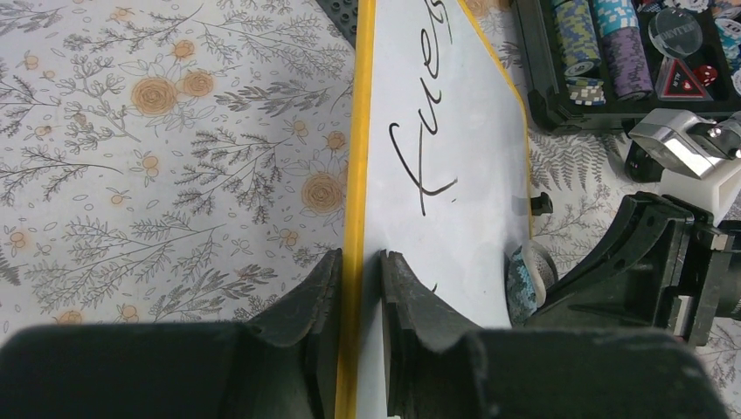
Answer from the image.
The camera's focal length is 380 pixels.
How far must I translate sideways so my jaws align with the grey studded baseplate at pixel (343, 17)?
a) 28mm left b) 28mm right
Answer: a) 28mm left
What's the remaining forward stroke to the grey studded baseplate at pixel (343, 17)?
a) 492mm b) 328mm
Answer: b) 328mm
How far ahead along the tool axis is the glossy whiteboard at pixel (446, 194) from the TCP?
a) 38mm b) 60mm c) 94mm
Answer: b) 60mm
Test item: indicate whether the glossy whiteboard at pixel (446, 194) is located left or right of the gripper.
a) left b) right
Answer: b) right
